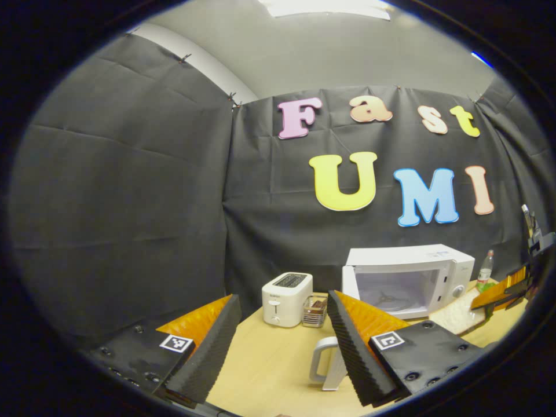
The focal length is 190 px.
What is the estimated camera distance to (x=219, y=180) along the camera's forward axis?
1004 millimetres

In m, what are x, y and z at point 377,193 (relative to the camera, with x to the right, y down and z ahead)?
(0.476, -0.086, 0.792)

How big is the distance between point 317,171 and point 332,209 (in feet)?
0.771

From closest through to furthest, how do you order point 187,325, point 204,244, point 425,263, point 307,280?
point 187,325
point 425,263
point 307,280
point 204,244

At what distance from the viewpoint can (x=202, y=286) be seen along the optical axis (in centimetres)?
77.4

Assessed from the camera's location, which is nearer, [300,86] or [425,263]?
[425,263]

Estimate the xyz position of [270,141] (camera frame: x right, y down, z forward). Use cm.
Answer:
(-4.8, -45.2, 103.5)

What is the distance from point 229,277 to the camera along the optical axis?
997 mm

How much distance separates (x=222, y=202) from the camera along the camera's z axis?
3.411ft

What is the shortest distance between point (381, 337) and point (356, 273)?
0.463 metres

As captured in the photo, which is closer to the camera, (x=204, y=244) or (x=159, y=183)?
(x=159, y=183)

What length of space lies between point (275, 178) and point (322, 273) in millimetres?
604

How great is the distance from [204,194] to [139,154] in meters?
0.407

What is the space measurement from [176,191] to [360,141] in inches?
37.57

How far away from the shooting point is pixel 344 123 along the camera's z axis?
89.9 cm

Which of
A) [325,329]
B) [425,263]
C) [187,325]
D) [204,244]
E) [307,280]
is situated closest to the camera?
[187,325]

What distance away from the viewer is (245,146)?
3.522 feet

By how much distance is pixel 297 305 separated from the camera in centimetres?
52.5

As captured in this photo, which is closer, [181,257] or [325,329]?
[325,329]

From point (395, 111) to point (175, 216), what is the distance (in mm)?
1342

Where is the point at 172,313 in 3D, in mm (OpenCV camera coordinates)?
(-466, 513, 588)

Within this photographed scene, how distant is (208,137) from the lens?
3.093 ft

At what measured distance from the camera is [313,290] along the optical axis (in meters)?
0.840
